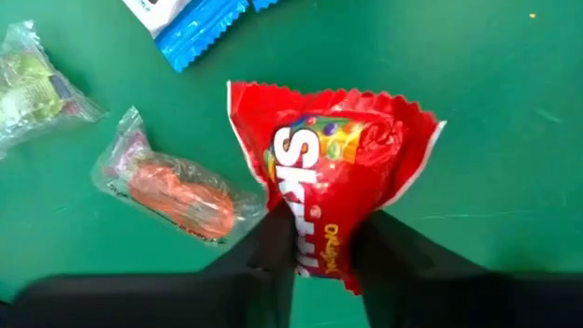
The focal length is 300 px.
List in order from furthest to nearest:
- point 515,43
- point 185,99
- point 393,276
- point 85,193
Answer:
point 85,193
point 185,99
point 515,43
point 393,276

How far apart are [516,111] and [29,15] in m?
0.168

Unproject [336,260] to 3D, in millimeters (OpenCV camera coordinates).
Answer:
(13, 28, 88)

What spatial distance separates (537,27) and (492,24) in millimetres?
12

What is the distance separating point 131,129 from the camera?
0.118 m

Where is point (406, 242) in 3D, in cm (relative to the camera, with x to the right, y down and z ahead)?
(2.7, 1.8, 7.1)

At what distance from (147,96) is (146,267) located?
3.57 inches

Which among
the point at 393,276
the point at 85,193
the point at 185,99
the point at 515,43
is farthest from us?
the point at 85,193

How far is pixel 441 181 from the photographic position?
112 millimetres

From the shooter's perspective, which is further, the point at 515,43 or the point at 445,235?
the point at 445,235

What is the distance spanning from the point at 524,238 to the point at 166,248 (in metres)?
0.154

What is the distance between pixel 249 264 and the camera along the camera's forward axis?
0.061m

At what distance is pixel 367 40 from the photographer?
95 millimetres

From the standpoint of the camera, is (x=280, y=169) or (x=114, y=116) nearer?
(x=280, y=169)

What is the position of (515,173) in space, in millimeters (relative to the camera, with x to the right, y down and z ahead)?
(79, 3, 107)

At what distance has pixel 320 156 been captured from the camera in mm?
79

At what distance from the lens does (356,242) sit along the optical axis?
9.0 cm

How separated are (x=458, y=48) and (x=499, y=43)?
0.038ft

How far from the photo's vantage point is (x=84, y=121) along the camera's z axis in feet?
0.393

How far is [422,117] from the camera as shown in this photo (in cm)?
7.7

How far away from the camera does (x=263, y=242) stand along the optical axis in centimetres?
7.1

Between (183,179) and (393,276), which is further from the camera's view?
(183,179)

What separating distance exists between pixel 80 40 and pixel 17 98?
3.2cm
